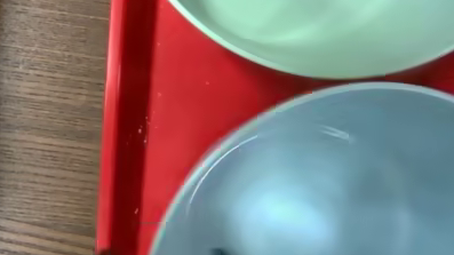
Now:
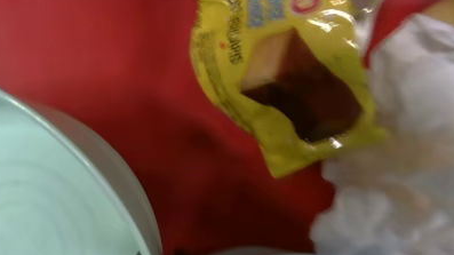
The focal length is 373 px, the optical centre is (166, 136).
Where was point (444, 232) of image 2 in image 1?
out of view
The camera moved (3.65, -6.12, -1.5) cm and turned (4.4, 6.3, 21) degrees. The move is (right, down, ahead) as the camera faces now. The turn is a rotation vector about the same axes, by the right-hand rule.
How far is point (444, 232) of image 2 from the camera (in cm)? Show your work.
In image 1: out of view, so can't triangulate
Depth by eye ≈ 12.5 cm
